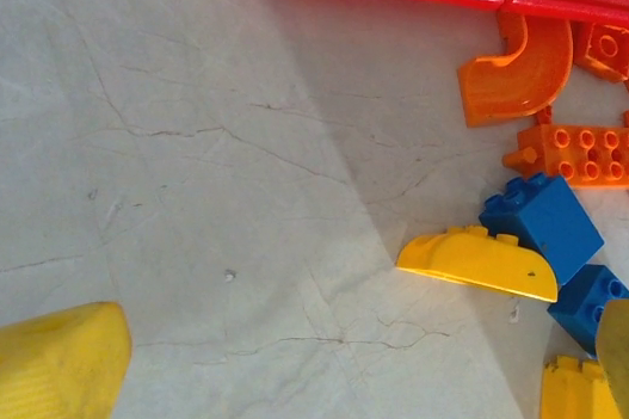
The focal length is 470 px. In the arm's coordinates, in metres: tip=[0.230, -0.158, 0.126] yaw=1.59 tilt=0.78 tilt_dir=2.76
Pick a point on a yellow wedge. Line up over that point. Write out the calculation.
Yellow wedge: pixel (479, 263)
Going straight down, the gripper lands at: (263, 298)
Error right in the image: about 0.080 m
Error up in the image: about 0.013 m
Image right, in the arm's axes = (cos(yaw), sin(yaw)) = (cos(1.59), sin(1.59)) = (-0.019, 1.000)
Image up, in the arm's axes = (-sin(yaw), cos(yaw)) = (-1.000, -0.019)
Move = error right * image right + error up * image up = 0.080 * (-0.019, 1.000) + 0.013 * (-1.000, -0.019) = (-0.015, 0.080) m
Target = tip + move = (0.230, -0.158) + (-0.015, 0.080) = (0.215, -0.078) m
Length of the move = sqrt((-0.015)^2 + 0.080^2) = 0.081 m
Lined up before the move (within 0.02 m)? 0.081 >= 0.02, so no
